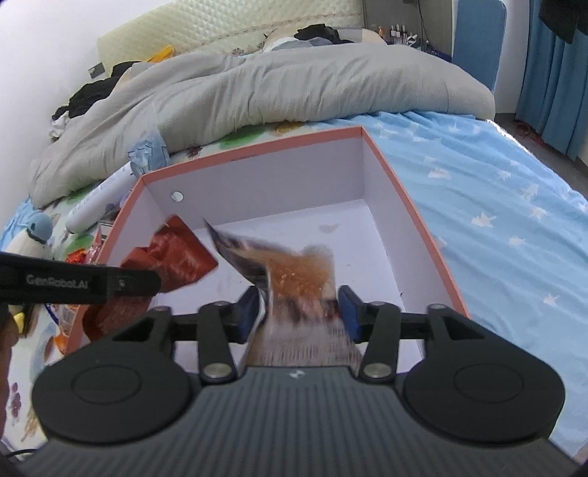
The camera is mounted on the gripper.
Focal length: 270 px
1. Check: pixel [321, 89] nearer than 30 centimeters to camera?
no
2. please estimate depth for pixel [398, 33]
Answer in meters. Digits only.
1.402
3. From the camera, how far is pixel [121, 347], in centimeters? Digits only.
5.7
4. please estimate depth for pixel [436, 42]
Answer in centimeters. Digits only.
124.8
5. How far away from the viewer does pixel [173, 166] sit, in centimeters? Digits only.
32.6
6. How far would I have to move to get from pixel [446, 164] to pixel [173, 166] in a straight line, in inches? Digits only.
16.8
